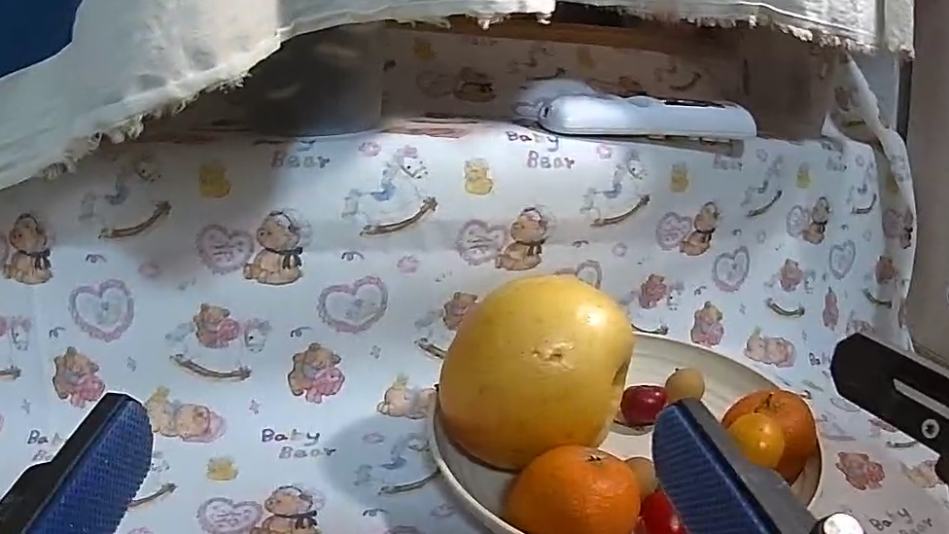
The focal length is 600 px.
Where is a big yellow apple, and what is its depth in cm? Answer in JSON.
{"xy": [533, 377], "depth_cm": 22.4}
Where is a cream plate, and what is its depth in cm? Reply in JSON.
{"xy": [656, 356], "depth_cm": 33.2}
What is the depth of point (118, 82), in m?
0.175
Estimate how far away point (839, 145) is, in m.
0.371
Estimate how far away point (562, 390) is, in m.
0.221
